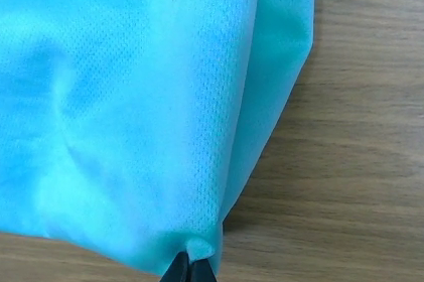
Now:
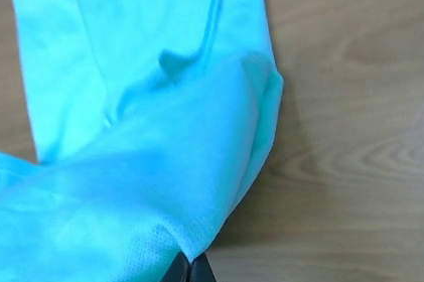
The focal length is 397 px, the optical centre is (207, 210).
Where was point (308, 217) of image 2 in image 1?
[308, 59]
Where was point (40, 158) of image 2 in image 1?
out of view
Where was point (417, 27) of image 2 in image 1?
out of view
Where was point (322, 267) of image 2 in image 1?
[321, 143]
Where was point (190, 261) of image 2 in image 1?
on the gripper
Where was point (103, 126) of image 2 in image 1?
out of view
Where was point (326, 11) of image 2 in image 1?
out of view
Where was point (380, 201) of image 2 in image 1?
out of view
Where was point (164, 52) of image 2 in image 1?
out of view
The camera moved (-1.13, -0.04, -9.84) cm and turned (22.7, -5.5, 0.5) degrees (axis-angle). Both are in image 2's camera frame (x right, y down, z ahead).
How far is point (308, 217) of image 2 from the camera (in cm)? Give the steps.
In image 1: (308, 59)
Lens distortion: small
Without the rotation = (308, 59) rotated by (-22.7, 5.5, -0.5) degrees = (341, 220)
Disparity in x = 341 - 308 = 33 px
Pixels from centre = 341 - 207 = 134 px
Depth = (focal length * move right - pixels from centre * move ahead) / disparity = (397 * (-1.13) - 134 * (-9.84)) / 33 = (-448.61 - (-1318.56)) / 33 = 869.95 / 33 = 26.4 cm
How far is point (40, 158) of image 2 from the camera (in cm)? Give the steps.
In image 1: out of view, so can't triangulate
Depth by eye: about 34.2 cm
